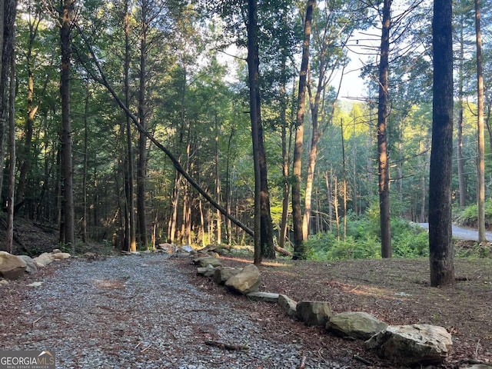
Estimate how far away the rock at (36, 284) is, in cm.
565.2
